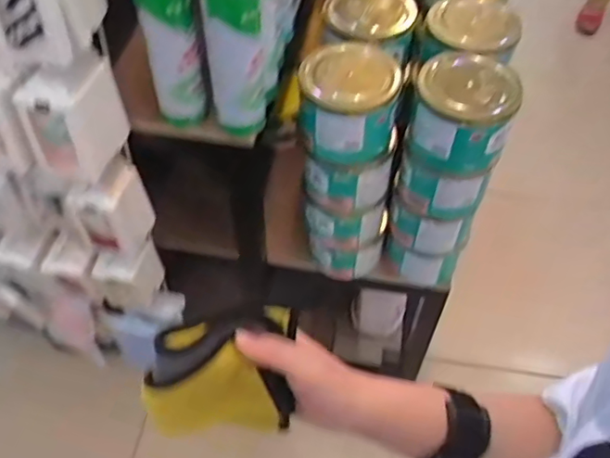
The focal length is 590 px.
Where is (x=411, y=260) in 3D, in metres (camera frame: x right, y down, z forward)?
(0.180, 0.053, 1.003)

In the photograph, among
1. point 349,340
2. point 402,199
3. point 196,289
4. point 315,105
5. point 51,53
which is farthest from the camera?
point 349,340

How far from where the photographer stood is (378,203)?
91.1cm

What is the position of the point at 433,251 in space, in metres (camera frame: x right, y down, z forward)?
(0.213, 0.038, 0.978)

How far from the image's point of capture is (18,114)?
2.244 feet

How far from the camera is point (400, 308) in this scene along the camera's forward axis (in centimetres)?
146.5

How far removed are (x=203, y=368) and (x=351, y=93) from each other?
50.0cm

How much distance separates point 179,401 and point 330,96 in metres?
0.490

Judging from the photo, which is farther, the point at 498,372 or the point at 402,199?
the point at 498,372

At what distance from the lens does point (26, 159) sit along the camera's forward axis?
0.743 m

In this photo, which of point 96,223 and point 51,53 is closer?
point 51,53

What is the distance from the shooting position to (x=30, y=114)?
654mm

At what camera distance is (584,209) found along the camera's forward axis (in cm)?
191.4

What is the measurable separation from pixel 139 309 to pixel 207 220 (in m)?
0.219

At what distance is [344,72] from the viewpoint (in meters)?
0.792

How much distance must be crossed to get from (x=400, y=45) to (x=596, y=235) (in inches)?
57.35

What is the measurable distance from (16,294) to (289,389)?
35.24 inches

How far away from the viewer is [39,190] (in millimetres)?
828

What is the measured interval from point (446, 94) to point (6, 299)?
0.896 metres

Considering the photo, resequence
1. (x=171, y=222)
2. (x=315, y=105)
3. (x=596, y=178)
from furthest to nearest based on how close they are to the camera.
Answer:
(x=596, y=178) > (x=171, y=222) > (x=315, y=105)

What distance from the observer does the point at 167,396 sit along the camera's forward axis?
0.377 m

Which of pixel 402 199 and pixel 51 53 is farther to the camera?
pixel 402 199

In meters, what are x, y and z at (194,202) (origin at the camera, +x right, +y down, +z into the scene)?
(-0.193, -0.046, 1.027)
